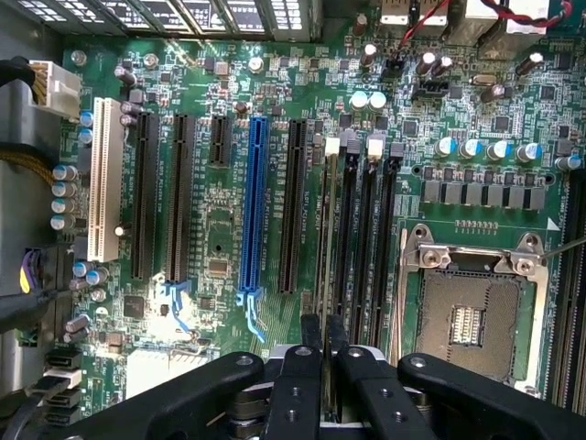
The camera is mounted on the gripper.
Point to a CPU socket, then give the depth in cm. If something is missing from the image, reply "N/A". 467,316, 19 cm
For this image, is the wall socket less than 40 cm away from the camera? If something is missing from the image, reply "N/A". N/A
